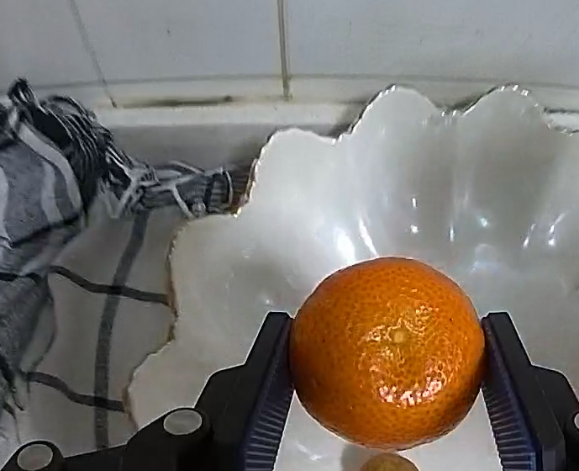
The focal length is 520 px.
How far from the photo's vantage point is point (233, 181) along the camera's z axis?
287mm

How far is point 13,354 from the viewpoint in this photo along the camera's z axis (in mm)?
232

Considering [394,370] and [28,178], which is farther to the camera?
[28,178]

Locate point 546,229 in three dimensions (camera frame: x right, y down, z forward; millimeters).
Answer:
(136, -2, 251)

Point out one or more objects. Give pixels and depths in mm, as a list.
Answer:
- orange mandarin (389, 354): 97 mm
- white scalloped bowl (435, 169): 248 mm
- checked cloth (57, 228): 262 mm

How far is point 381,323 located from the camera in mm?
100

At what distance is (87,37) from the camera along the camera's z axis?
246 mm

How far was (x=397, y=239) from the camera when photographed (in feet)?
0.82

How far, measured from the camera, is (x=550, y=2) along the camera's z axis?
0.21m

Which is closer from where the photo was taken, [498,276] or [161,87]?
[498,276]

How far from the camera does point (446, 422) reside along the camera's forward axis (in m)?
0.10

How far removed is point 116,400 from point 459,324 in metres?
0.20

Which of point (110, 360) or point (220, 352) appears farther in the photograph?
point (110, 360)

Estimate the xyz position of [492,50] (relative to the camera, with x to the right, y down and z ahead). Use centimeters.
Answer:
(10.2, -9.5, 23.7)

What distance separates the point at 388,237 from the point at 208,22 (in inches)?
5.46

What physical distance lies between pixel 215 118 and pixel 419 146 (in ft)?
0.37

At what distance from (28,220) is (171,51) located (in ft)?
0.39

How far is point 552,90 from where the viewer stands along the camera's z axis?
0.26 meters
